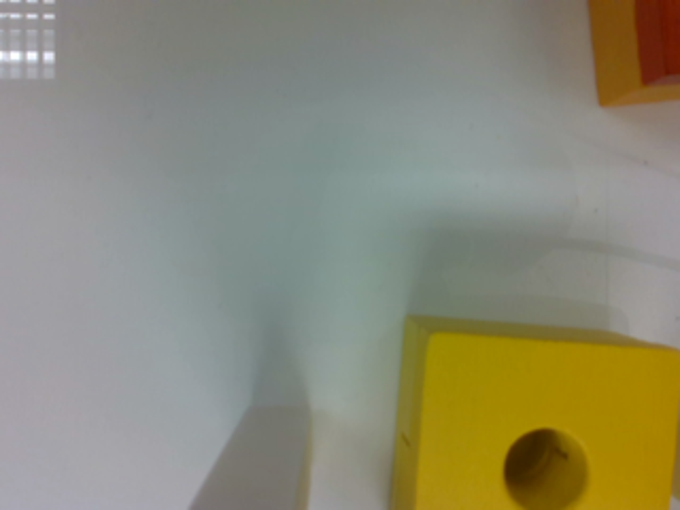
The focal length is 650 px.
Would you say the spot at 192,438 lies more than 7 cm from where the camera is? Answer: Yes
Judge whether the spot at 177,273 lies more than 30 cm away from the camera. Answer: No
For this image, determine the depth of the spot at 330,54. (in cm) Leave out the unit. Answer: 15.0
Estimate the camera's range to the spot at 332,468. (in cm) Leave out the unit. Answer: 15.3
